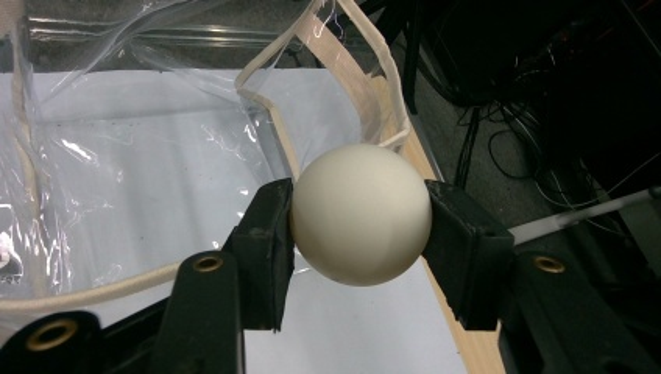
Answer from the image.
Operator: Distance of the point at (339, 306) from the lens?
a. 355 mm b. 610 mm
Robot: a
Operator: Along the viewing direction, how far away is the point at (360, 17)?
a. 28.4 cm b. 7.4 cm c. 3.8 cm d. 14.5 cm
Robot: a
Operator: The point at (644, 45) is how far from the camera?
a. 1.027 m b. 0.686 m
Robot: a
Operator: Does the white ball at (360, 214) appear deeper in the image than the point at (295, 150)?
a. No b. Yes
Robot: a
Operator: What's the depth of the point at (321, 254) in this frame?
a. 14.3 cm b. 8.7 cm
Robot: b
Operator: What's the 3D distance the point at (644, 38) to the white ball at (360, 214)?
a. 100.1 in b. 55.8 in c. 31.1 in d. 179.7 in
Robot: b
